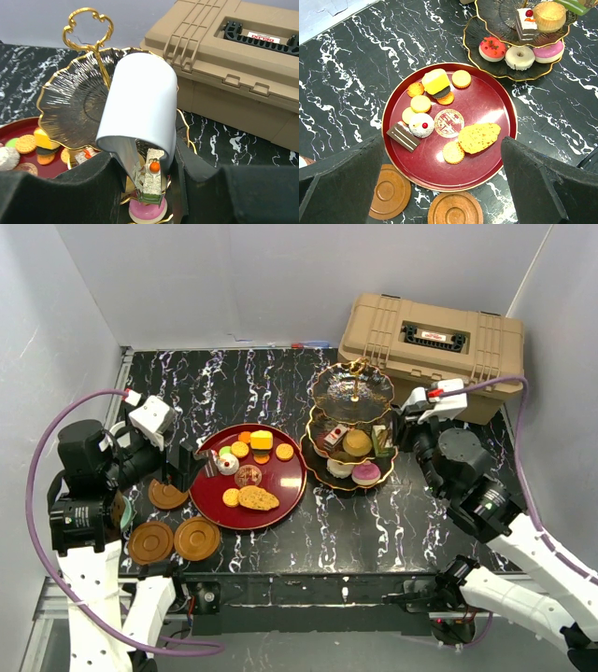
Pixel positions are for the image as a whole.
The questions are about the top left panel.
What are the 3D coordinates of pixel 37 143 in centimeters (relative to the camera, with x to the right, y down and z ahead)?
(-25.9, 7.3, 47.8)

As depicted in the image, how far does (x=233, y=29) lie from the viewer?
380 mm

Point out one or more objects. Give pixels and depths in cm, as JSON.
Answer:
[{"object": "pink doughnut", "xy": [148, 210], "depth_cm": 34.4}, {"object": "green cake slice", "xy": [150, 184], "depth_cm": 11.0}]

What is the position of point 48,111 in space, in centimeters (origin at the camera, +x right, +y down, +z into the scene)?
(-11.7, -0.1, 24.0)

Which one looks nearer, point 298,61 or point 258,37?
point 298,61

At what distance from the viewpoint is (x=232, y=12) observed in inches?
16.25

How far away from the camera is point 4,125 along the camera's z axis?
0.562 meters

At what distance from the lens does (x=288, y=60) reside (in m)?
0.312

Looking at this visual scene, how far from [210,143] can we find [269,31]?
267mm

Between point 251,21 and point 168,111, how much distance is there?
0.388 metres

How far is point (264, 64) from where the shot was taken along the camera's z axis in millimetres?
319

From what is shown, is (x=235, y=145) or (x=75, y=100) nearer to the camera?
(x=75, y=100)

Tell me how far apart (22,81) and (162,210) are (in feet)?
1.932

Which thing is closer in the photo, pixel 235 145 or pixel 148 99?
pixel 148 99

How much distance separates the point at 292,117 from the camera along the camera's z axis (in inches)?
14.15

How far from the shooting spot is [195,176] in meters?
0.069

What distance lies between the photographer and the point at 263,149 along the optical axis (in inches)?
17.83

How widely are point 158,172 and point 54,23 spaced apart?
76.5cm
